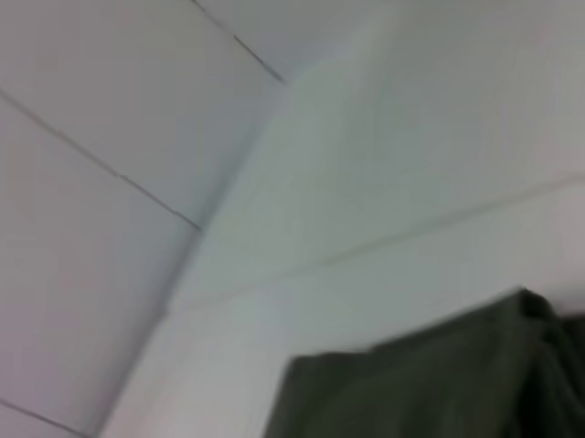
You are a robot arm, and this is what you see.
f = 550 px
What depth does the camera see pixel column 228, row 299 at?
28.2 inches.

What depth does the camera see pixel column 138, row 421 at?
28.0 inches.

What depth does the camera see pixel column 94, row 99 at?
38.2 inches.

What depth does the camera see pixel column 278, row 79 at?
45.8 inches.

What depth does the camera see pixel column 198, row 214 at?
41.2 inches.

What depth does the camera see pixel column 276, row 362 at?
21.2 inches.

